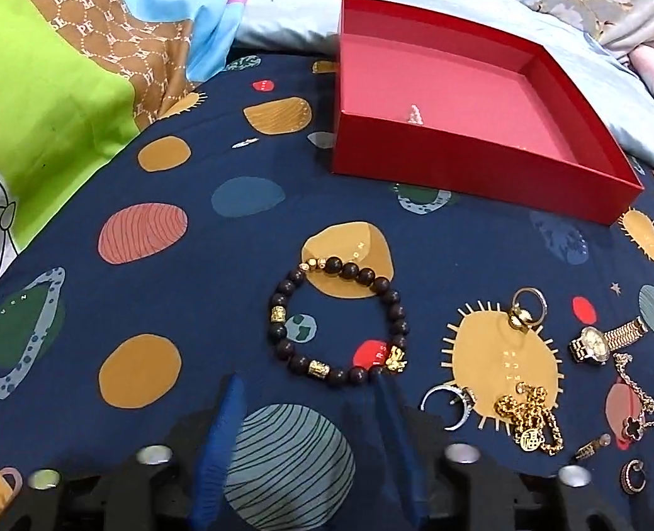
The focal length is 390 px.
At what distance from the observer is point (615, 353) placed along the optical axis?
7.02 inches

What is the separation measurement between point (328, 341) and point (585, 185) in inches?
8.53

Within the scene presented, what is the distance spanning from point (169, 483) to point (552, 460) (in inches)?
6.11

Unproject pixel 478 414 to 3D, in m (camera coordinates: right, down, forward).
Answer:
(0.065, 0.062, 0.147)

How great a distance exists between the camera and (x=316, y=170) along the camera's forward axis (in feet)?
0.798

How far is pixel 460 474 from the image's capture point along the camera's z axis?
68 millimetres

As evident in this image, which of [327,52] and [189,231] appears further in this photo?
[327,52]

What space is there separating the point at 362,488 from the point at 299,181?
17.5cm

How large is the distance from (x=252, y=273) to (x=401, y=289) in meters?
0.072

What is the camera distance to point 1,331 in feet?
0.432

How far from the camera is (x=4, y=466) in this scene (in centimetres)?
9.4

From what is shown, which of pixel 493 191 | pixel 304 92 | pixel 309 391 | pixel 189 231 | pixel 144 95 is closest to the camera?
pixel 309 391

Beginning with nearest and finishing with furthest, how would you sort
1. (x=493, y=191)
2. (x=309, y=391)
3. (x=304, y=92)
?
(x=309, y=391), (x=493, y=191), (x=304, y=92)

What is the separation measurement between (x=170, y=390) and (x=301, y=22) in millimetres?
417

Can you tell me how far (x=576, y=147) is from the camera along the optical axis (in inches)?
12.12

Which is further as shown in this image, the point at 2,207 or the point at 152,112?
the point at 152,112

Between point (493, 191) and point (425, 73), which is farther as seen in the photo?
point (425, 73)

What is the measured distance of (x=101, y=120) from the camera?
0.223 metres

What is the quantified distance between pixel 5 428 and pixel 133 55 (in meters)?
0.298

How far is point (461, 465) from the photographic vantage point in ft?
0.230

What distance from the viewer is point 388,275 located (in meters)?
0.189

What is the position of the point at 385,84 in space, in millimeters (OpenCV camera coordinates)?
(54, -163, 319)

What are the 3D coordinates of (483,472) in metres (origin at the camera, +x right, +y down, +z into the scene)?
(0.033, 0.043, 0.067)
